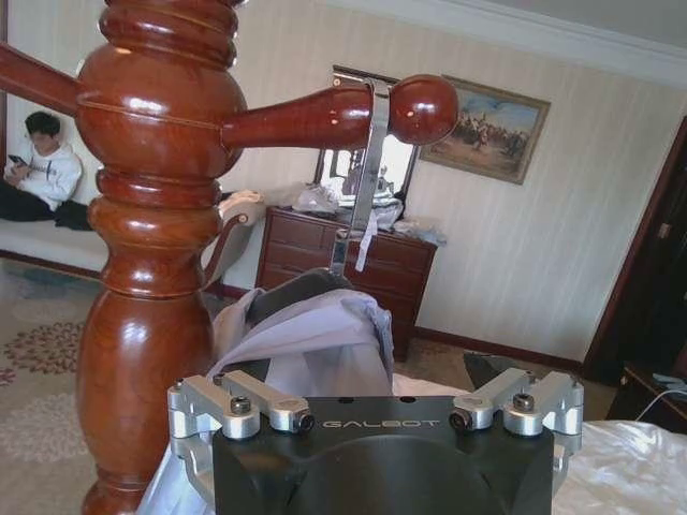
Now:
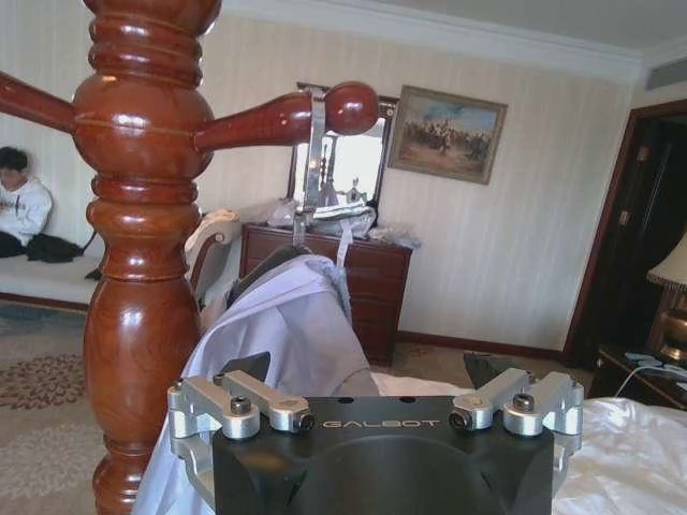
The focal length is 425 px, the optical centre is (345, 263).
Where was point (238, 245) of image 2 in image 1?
[261, 227]
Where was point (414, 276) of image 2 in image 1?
[437, 272]
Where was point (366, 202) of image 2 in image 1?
[393, 193]
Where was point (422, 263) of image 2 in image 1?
[446, 260]
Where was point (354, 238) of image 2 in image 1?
[379, 230]
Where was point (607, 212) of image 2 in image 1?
[645, 223]
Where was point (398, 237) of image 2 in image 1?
[424, 232]
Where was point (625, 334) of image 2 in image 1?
[652, 351]
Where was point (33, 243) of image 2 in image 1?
[61, 209]
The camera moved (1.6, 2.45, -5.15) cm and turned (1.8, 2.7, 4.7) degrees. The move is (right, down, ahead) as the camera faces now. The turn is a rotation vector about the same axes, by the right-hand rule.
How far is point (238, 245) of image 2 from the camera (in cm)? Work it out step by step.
Match in image 1: (261, 227)
Lens distortion: small
Without the rotation = (261, 227) rotated by (-1.8, -2.7, -4.7) degrees = (238, 248)
Disparity in y = 248 − 245 = 3 px, too small to triangulate
Depth ≈ 334.9 cm
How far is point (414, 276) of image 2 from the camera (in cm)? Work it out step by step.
Match in image 1: (437, 272)
Lens distortion: small
Without the rotation = (437, 272) rotated by (-1.8, -2.7, -4.7) degrees = (417, 279)
Disparity in x = 417 − 414 = 3 px, too small to triangulate
Depth ≈ 351.4 cm
